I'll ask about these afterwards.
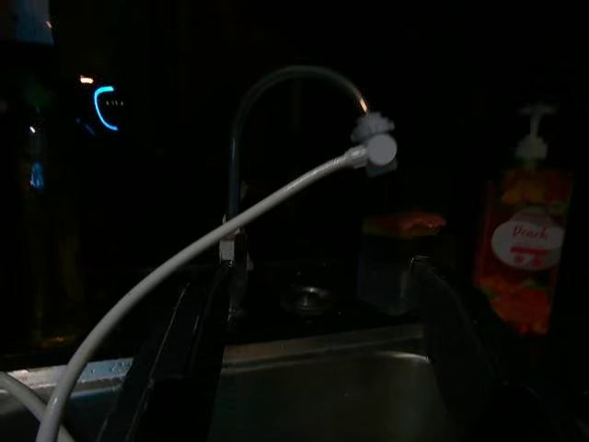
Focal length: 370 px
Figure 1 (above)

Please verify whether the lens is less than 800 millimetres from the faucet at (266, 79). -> yes
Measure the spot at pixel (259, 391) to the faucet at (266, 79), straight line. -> roughly 352 millimetres
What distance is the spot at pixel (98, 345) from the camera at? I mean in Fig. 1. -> roughly 276 millimetres
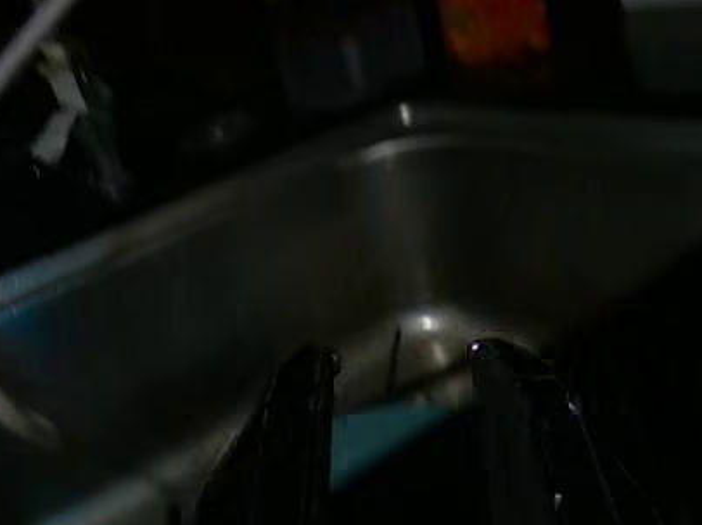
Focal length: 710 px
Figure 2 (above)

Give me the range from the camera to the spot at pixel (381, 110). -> roughly 648 millimetres
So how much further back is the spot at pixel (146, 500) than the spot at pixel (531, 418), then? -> roughly 488 millimetres
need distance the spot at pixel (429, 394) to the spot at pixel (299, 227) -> roughly 183 millimetres
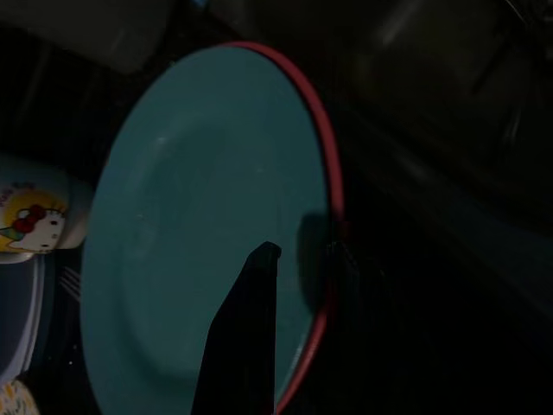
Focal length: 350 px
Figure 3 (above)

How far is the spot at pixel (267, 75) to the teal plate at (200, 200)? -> roughly 81 millimetres
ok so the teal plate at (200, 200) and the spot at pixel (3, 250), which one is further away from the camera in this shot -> the spot at pixel (3, 250)
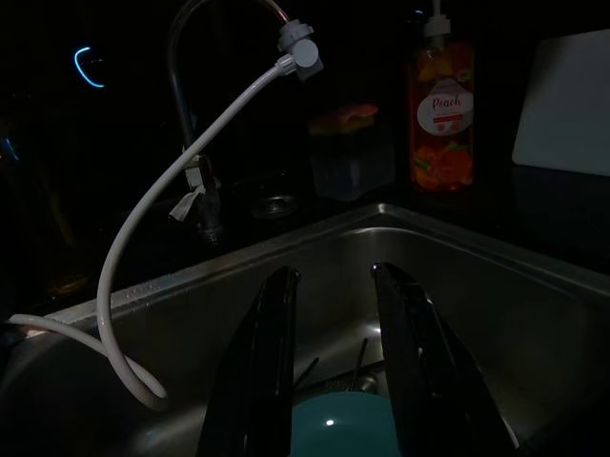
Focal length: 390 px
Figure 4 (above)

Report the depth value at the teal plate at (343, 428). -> roughly 450 millimetres
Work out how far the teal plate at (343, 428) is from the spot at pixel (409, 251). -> roughly 250 millimetres
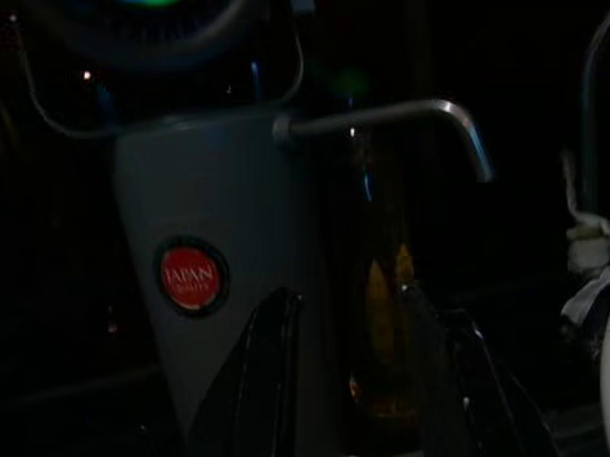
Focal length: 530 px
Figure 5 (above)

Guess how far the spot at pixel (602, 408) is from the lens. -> roughly 268 millimetres
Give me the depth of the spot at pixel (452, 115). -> roughly 232 millimetres
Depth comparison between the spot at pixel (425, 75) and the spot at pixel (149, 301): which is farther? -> the spot at pixel (425, 75)
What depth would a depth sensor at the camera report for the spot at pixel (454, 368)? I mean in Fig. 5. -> roughly 78 millimetres
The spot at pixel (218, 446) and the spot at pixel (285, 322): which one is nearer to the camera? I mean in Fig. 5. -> the spot at pixel (218, 446)
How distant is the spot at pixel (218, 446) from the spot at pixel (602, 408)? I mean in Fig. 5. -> roughly 269 millimetres
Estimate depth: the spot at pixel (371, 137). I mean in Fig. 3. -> roughly 176 millimetres
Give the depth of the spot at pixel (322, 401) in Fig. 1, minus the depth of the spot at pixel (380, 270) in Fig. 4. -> 348 millimetres
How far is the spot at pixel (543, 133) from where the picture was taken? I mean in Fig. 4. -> roughly 603 millimetres
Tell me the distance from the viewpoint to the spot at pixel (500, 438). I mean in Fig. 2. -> roughly 91 millimetres
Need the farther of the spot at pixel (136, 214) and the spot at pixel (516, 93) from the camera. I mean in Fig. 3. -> the spot at pixel (516, 93)
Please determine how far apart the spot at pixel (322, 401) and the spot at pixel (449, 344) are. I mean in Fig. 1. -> roughly 421 millimetres
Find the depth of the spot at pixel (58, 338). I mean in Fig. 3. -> roughly 342 millimetres
